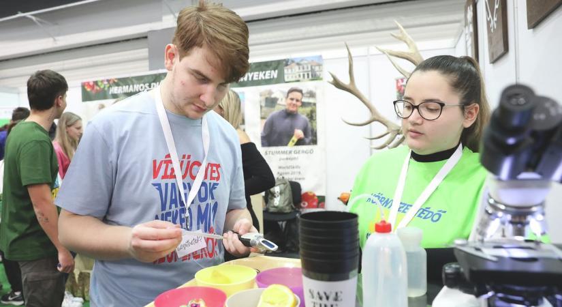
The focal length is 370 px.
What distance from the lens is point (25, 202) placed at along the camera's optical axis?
83.8 inches

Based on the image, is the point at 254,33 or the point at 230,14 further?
the point at 254,33

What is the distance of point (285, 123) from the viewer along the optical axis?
4.58 metres

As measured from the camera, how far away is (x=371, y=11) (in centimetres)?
528

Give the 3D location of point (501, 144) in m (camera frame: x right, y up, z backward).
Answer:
(0.26, 0.01, -0.44)

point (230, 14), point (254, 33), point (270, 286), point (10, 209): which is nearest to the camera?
point (270, 286)

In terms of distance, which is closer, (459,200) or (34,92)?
(459,200)

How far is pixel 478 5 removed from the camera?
8.16 ft

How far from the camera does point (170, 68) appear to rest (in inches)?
45.2

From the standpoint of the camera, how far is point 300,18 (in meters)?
5.64

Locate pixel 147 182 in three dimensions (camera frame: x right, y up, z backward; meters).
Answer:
(-0.39, -0.09, -1.09)

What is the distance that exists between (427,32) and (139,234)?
5.11 metres

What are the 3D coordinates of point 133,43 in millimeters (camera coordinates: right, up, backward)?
(-2678, 2002, -6734)

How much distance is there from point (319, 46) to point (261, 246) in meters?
4.96

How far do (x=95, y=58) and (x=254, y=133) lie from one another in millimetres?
4243

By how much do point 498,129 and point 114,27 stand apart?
7431 mm

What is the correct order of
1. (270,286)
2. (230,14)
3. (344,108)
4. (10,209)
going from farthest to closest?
(344,108), (10,209), (230,14), (270,286)

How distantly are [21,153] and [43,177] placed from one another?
17cm

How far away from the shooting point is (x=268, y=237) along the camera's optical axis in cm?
470

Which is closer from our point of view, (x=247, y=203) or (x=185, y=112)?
(x=185, y=112)

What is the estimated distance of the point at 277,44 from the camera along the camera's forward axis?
579 cm

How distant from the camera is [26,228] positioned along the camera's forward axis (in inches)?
83.5

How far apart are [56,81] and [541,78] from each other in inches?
96.7
